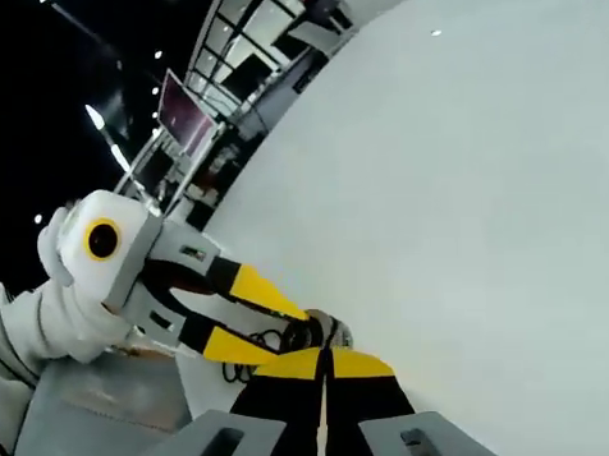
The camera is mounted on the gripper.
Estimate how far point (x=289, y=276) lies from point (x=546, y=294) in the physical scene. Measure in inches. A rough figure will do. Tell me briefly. About 7 inches.
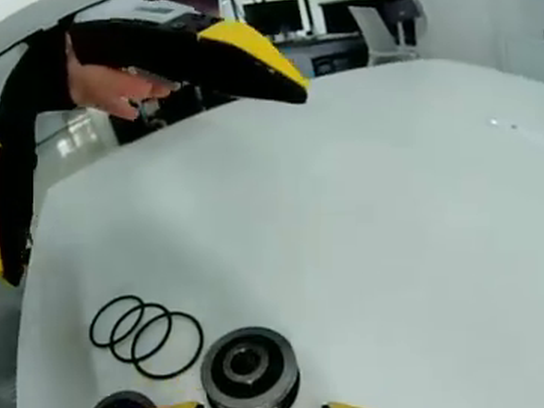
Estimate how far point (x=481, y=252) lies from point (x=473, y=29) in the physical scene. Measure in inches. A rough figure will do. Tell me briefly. About 86 inches.
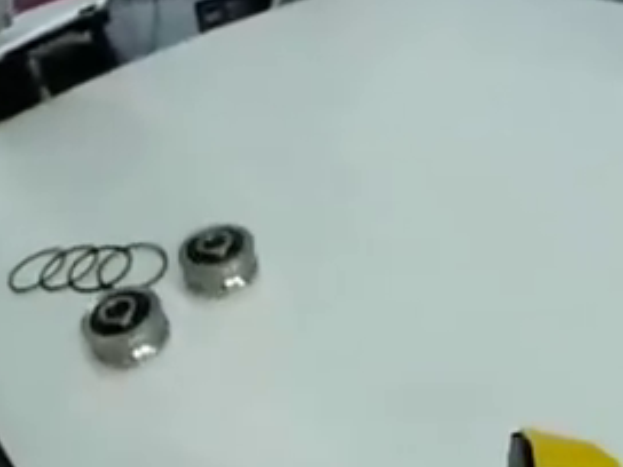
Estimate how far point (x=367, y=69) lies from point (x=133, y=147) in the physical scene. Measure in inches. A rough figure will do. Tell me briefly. About 11 inches.
